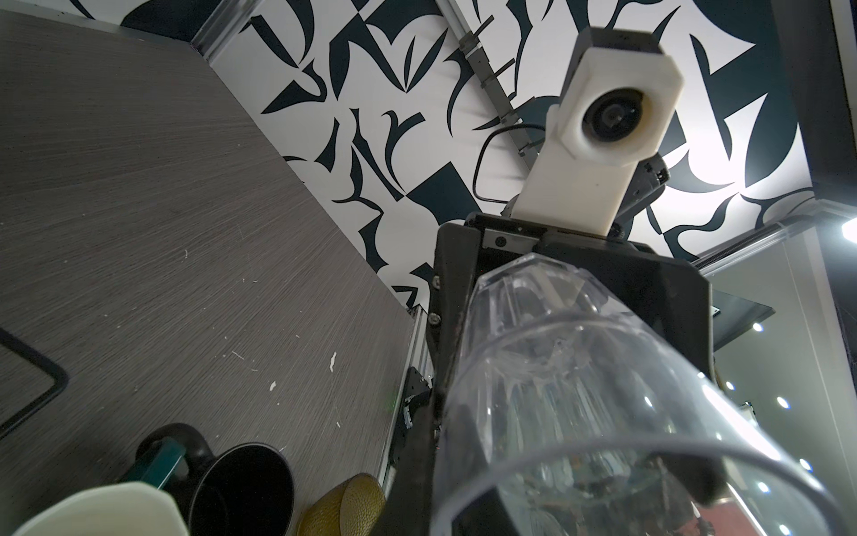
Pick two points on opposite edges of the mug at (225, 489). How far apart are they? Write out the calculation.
Actual size ≈ 11.8 cm
Opposite edges: (133, 466), (293, 506)
Size in pixels = √((293 - 133)² + (506 - 466)²) = 165 px
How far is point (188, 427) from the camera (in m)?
0.237
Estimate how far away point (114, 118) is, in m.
0.392
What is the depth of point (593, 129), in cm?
12.2
